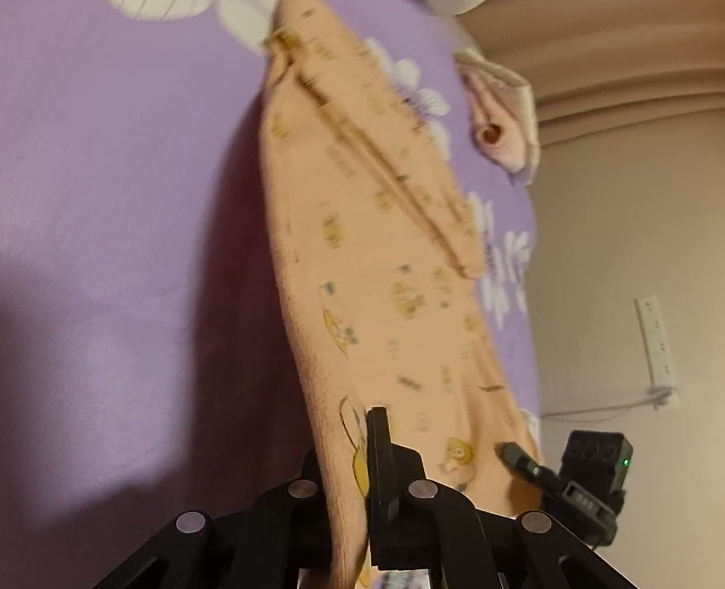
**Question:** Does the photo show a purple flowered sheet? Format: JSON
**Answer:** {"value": true}

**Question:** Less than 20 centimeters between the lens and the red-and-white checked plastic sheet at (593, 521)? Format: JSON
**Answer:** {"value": null}

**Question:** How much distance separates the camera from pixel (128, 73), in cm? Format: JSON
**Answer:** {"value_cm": 11.1}

